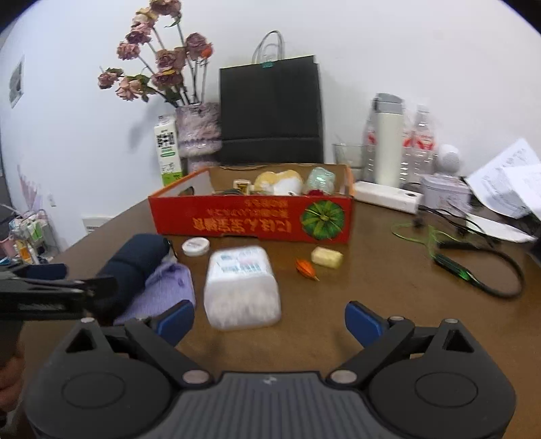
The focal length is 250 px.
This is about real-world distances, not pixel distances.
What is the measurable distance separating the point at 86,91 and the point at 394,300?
1.32 metres

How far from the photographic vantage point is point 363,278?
277mm

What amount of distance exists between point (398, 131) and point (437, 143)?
18.5cm

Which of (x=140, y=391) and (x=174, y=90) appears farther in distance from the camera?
(x=174, y=90)

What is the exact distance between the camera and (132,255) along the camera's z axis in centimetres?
27.7

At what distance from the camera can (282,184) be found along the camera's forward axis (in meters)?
0.47

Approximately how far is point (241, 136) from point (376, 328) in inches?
23.37

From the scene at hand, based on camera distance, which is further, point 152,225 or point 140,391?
point 152,225

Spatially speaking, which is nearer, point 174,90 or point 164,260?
point 164,260

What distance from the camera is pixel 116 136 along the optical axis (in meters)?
0.82

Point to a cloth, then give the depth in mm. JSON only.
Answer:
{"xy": [166, 290], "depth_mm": 271}

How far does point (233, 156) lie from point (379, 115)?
374 millimetres

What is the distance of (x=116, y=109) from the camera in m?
0.76

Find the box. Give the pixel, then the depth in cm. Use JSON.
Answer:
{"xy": [250, 220], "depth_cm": 36.0}

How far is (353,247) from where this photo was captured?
33.8 centimetres

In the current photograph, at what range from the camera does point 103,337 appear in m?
0.07

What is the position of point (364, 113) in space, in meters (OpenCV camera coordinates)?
(0.247, -0.344, 0.573)

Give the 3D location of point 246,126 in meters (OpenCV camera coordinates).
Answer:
(-0.062, -0.292, 0.576)

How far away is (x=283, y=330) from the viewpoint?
0.723 ft

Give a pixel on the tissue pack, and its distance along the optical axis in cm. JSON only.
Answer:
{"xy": [242, 287], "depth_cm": 21.4}

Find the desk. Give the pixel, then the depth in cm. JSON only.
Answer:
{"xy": [388, 304], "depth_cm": 23.5}
